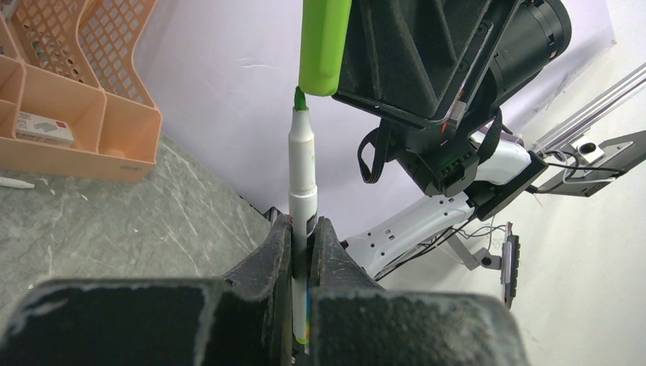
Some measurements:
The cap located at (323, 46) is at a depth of 3.1 inches.
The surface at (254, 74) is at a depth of 25.2 inches.
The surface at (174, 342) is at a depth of 1.2 inches.
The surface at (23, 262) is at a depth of 11.3 inches.
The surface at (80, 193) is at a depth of 15.0 inches.
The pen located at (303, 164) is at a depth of 4.2 inches.
